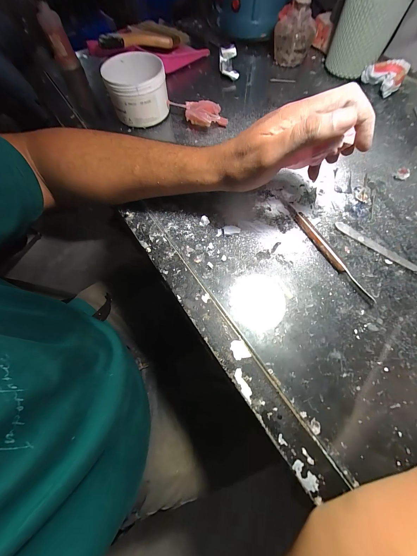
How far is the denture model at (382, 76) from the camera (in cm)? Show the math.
Opposite edges: (407, 61), (381, 96)
Actual size across the view ≈ 7.8 cm
Apparent size = √((407 − 381)² + (96 − 61)²) = 44 px
Focal length ≈ 210 px
Distance = focal length × actual size / apparent size = 210 × 7.8 / 44 = 37.2 cm
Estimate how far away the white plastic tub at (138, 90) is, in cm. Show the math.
Opposite edges: (134, 51), (134, 127)
Actual size across the view ≈ 12.4 cm
Apparent size = 127 − 51 = 76 px
Distance = focal length × actual size / apparent size = 210 × 12.4 / 76 = 34.3 cm
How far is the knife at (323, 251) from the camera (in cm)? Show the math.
Opposite edges: (283, 199), (371, 304)
Actual size across the view ≈ 16.3 cm
Apparent size = √((371 − 283)² + (304 − 199)²) = 137 px
Distance = focal length × actual size / apparent size = 210 × 16.3 / 137 = 25.0 cm
